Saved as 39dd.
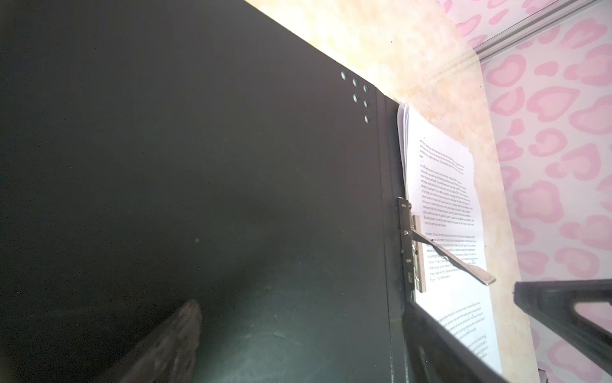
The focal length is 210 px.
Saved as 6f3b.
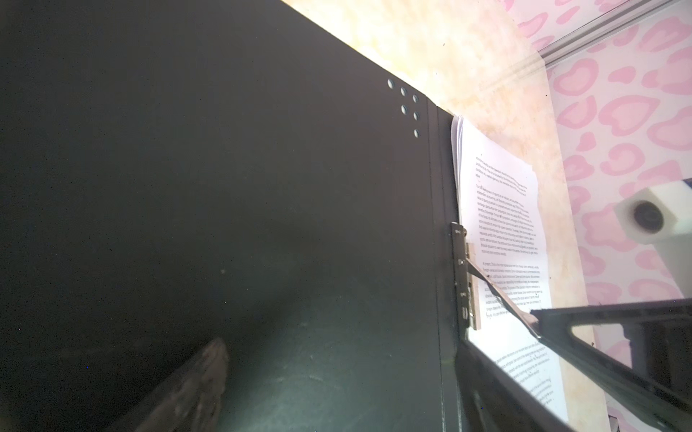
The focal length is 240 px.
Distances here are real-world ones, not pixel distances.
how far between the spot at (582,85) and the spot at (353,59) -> 26.1 in
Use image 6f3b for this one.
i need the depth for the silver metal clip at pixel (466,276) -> 8.2 in
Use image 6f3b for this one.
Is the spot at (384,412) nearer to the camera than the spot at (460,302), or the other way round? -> the spot at (384,412)
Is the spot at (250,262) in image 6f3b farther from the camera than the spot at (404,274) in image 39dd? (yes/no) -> no
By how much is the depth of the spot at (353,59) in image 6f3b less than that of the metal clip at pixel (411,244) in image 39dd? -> 1.7 in
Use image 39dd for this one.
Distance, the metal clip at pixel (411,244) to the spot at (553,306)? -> 3.7 in
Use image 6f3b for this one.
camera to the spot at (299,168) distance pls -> 5.2 in
